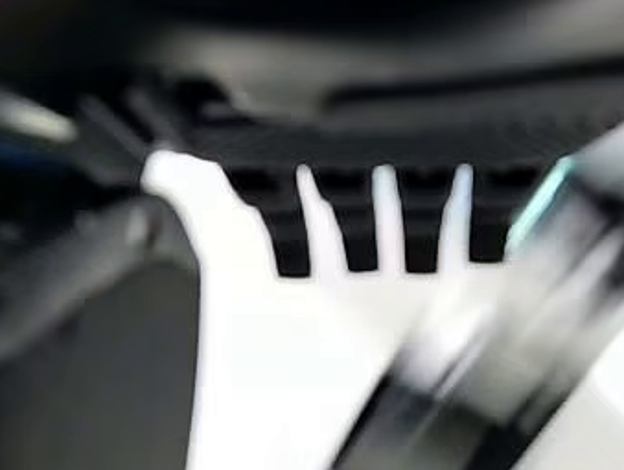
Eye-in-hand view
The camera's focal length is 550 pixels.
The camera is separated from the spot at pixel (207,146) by 7 cm.
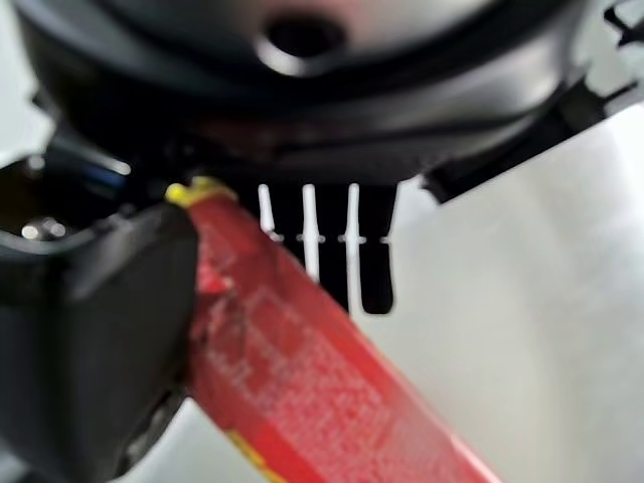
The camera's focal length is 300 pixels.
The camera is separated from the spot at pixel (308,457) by 10 cm.
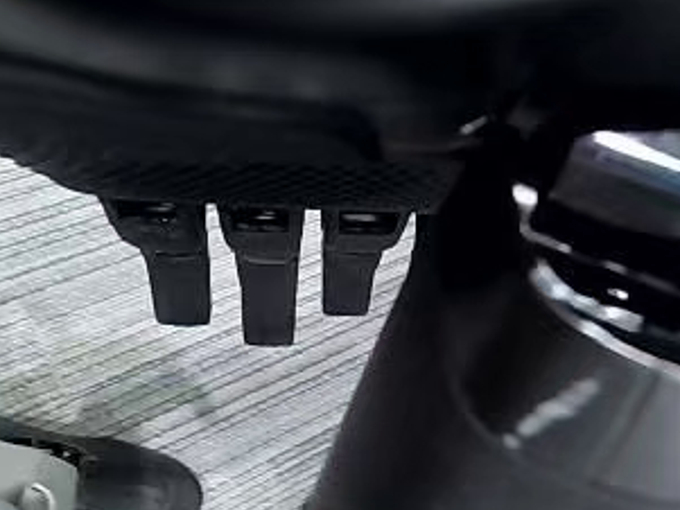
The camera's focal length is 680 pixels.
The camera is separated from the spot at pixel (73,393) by 59 cm.
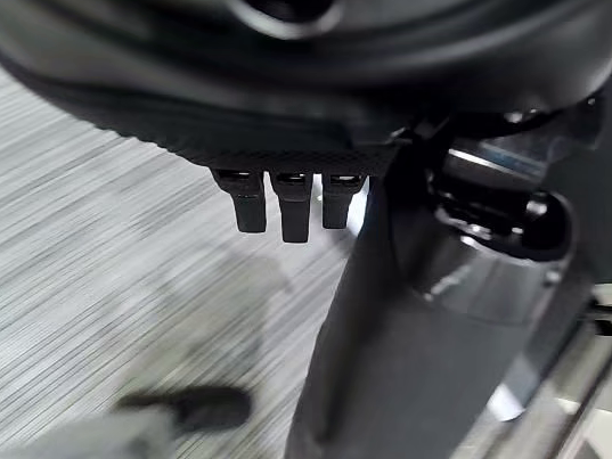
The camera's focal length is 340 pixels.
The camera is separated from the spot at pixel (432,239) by 6 cm.
